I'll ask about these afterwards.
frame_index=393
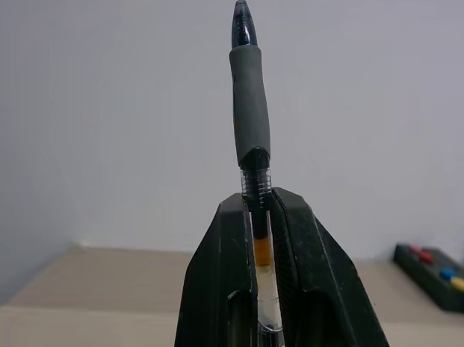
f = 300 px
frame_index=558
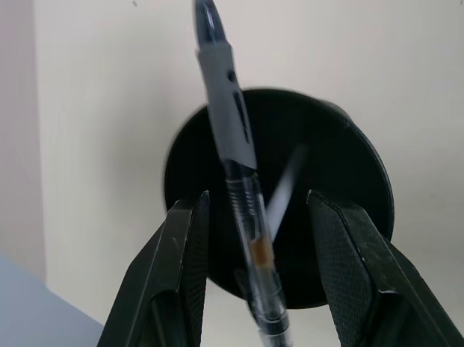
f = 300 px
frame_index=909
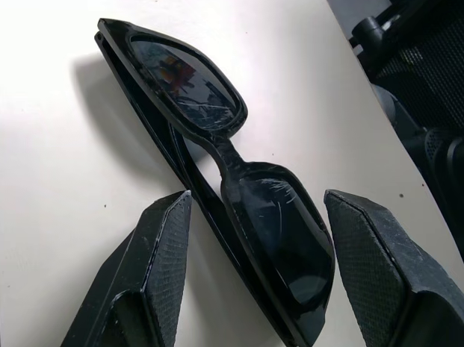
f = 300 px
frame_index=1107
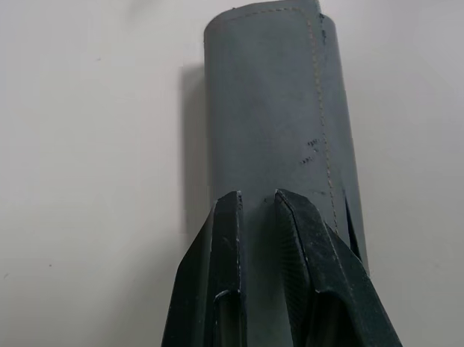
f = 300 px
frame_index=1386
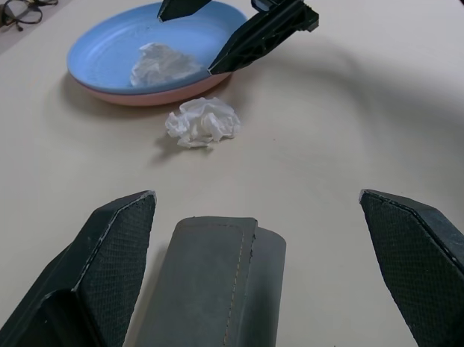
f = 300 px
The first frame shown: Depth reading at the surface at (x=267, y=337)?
I'd say 3.6 in.
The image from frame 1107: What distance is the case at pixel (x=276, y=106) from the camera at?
That's 4.3 in.
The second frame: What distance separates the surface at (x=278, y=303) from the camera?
It's roughly 3.8 in from the lens.
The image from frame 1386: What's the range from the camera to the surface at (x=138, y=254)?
Approximately 3.4 in.
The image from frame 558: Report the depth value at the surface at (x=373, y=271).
Depth: 2.4 in.
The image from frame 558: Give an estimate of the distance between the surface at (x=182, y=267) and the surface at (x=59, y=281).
The distance is about 16.5 in.
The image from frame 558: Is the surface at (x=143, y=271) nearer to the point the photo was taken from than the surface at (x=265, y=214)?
Yes.
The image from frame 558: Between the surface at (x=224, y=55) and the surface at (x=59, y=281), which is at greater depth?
Probably the surface at (x=59, y=281).
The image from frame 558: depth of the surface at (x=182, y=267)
Approximately 2.5 in.
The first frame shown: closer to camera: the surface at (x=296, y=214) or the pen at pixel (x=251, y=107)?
The closer one is the surface at (x=296, y=214).
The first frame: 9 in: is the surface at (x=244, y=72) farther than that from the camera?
No.
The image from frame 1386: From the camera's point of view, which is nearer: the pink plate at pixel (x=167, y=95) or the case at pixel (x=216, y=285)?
The case is closest.
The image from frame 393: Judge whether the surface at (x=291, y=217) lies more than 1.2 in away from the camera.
Yes.
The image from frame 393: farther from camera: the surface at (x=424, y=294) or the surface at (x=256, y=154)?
The surface at (x=424, y=294), I'd say.
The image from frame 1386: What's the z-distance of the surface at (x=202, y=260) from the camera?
Its depth is about 5.8 in.
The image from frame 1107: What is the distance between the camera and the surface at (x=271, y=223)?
Maybe 3.9 in.
